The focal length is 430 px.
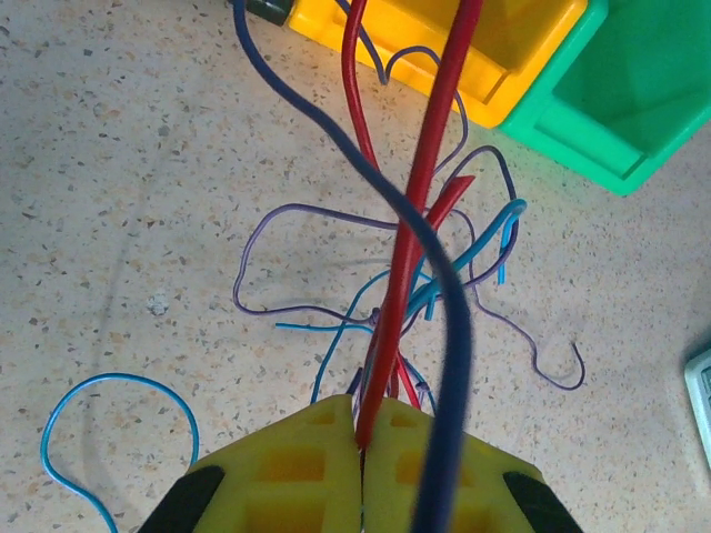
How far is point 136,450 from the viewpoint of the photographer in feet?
0.52

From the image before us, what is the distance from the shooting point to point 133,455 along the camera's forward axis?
0.519ft

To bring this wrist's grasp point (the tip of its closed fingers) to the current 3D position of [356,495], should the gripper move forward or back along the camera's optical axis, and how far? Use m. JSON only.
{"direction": "back", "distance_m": 0.034}

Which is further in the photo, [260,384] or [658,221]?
[658,221]

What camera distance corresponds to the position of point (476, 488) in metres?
0.06

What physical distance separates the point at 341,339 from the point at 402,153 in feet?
0.34

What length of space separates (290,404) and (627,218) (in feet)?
0.96

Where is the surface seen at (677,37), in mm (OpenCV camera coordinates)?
(205, -146, 273)

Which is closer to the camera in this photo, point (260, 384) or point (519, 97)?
point (260, 384)

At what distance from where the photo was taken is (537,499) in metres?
0.06

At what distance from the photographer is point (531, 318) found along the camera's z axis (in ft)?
0.88

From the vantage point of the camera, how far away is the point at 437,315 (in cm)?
23.3

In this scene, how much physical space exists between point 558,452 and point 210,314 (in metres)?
0.23

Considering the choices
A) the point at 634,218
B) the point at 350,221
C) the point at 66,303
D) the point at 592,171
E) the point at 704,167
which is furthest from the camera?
the point at 704,167

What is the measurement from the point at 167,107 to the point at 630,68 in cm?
29.9

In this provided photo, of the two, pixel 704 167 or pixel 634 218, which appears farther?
pixel 704 167

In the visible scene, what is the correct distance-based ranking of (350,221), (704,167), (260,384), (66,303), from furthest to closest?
(704,167)
(350,221)
(260,384)
(66,303)

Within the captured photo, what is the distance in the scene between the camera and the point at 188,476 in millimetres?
63

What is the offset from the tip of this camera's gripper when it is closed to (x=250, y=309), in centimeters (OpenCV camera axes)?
(-4.6, -1.6, 9.3)

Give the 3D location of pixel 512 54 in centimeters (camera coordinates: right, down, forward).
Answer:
(7.9, -10.6, 21.6)

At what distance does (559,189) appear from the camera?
0.29 meters

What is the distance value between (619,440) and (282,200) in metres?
0.28

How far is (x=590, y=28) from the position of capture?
0.20 metres

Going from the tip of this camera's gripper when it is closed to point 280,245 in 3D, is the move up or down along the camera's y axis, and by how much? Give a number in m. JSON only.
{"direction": "up", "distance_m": 0.043}

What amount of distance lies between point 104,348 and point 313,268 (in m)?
0.09

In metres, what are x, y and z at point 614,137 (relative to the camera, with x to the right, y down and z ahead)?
(0.153, -0.076, 0.253)

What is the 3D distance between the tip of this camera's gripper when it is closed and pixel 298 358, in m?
0.10
